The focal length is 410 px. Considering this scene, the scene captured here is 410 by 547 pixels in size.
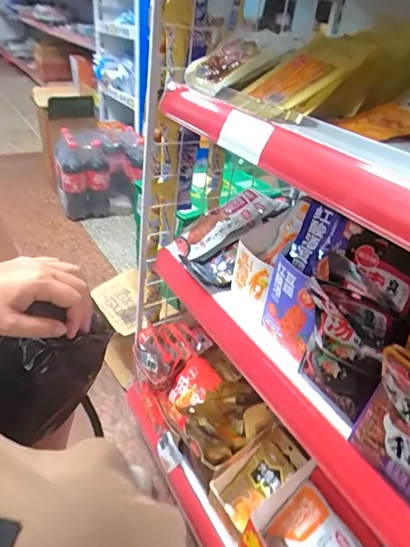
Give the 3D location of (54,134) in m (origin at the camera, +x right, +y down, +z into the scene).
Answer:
(-0.555, -0.513, 1.511)

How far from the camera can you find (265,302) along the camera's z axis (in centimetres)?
52.3

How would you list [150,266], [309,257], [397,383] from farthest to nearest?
[150,266] > [309,257] > [397,383]

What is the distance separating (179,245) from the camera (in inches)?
26.91

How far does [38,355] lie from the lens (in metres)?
0.41

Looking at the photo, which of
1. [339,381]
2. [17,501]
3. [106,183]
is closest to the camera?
[17,501]

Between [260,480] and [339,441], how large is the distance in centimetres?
26.0

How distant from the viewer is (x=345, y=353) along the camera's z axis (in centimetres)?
38.7

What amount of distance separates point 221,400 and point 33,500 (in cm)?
37.1

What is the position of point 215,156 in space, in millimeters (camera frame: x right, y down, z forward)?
(17, -193, 678)

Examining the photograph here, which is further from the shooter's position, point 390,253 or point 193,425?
point 193,425

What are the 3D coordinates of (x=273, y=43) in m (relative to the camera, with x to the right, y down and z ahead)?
(0.086, -0.289, 0.513)

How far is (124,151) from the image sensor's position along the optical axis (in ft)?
5.08

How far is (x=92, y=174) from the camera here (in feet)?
4.86

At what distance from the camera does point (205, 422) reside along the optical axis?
60.7 cm

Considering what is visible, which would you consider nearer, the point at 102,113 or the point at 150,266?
the point at 150,266

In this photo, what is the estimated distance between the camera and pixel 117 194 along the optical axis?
1.79 m

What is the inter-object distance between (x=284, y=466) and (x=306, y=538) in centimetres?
9.1

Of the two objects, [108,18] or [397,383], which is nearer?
[397,383]

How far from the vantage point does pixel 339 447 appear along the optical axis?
1.330 feet

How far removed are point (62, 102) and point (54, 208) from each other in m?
0.39

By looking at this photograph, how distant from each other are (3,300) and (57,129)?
1312mm

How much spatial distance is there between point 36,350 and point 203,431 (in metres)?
0.30
